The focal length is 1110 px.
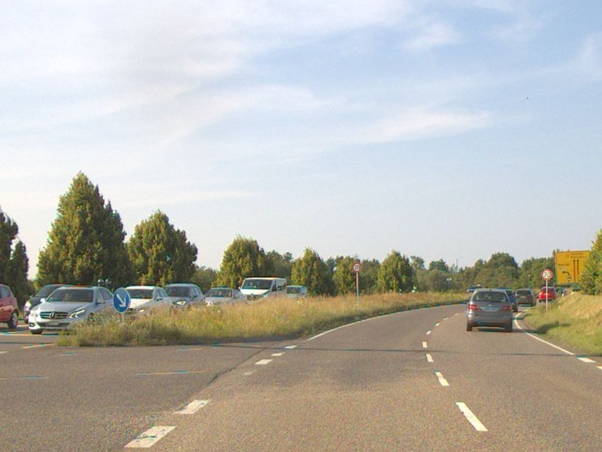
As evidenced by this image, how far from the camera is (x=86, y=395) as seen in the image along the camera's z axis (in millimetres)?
15746

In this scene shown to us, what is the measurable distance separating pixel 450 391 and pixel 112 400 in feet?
16.7

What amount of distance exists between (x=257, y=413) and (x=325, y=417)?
876mm

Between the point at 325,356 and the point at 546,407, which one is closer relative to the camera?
the point at 546,407

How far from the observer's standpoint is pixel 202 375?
63.7 ft

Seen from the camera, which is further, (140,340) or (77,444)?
(140,340)

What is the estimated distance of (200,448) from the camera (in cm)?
1055

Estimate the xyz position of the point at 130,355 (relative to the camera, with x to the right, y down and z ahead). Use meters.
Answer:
(-3.71, 2.70, 24.32)

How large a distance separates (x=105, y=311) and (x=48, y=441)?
1792 centimetres

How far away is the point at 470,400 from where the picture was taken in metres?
15.5

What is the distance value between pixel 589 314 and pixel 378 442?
32648 millimetres

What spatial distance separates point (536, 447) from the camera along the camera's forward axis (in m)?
10.8

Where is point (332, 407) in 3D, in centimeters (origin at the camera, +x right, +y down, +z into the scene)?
(41, 224, 1428)

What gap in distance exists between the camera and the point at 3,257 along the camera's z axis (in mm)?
67764

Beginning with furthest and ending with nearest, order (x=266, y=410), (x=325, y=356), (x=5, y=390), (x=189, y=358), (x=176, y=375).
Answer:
(x=325, y=356) > (x=189, y=358) > (x=176, y=375) > (x=5, y=390) > (x=266, y=410)

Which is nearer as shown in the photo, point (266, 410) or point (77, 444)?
point (77, 444)

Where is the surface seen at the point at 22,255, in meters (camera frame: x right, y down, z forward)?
(-16.88, 1.77, 68.47)

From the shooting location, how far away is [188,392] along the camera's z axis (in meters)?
16.3

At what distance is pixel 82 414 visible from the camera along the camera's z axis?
44.1 ft

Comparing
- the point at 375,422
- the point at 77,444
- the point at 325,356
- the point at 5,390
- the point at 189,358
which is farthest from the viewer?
the point at 325,356

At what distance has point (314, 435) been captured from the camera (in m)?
11.5

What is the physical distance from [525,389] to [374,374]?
351 cm

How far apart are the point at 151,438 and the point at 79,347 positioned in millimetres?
16095
